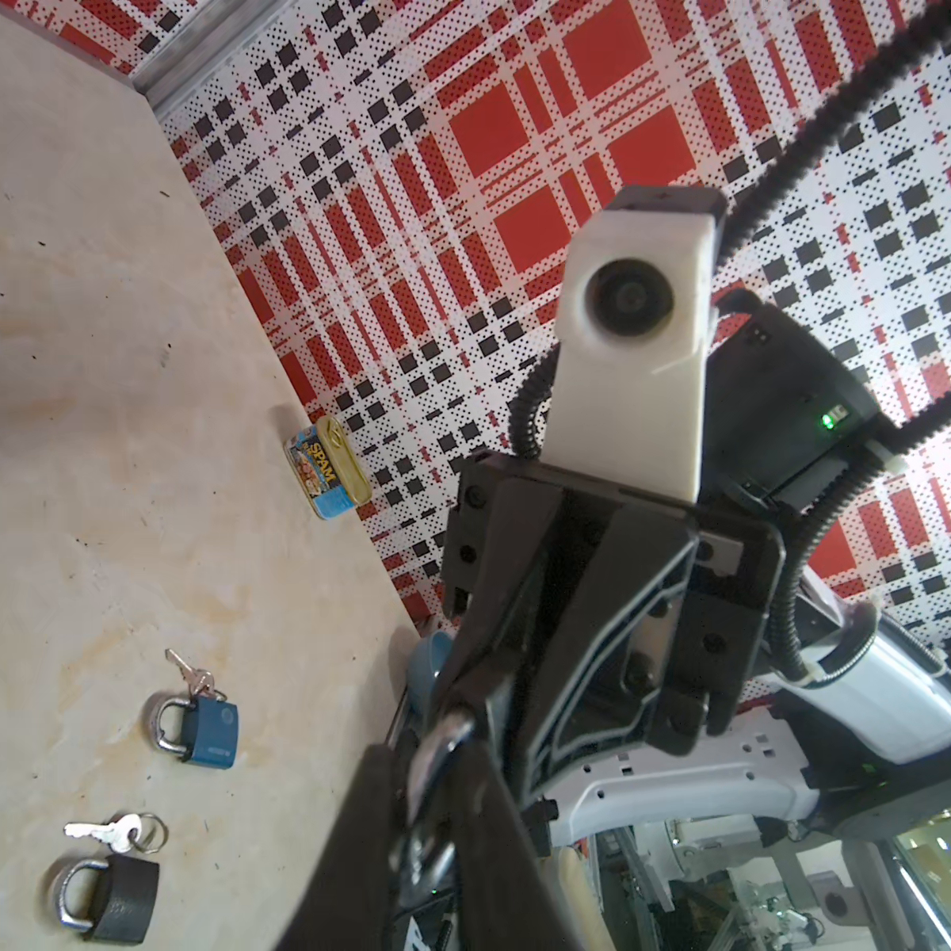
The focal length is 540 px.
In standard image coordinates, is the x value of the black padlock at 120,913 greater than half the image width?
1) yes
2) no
2

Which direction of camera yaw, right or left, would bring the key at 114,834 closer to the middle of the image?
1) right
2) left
2

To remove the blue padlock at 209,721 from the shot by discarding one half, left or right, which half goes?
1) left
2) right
1

